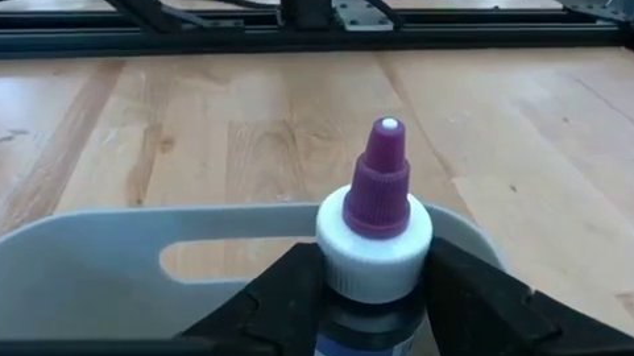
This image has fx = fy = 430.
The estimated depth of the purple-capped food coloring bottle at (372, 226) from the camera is 9 centimeters.
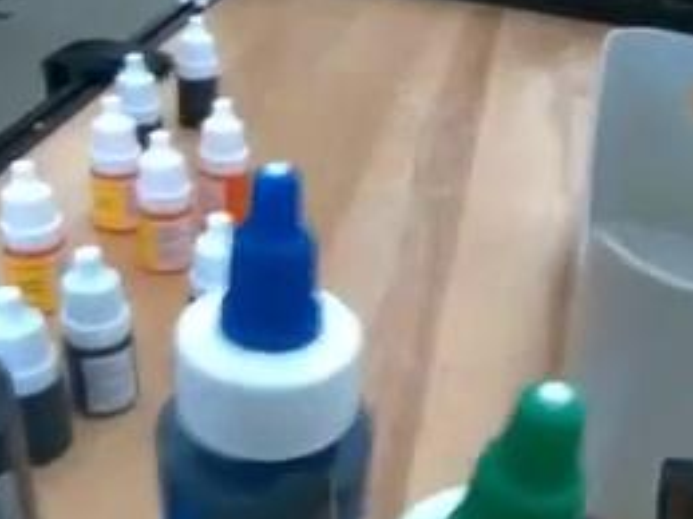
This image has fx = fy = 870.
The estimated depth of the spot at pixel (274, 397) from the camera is 12 centimeters.
